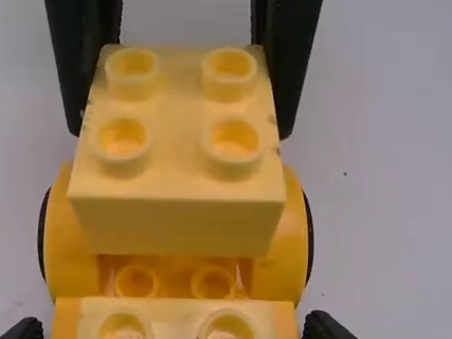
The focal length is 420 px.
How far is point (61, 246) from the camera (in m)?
0.082
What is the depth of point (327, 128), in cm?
14.3
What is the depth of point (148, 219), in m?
0.066
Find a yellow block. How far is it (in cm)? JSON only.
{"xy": [177, 170], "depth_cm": 6.4}
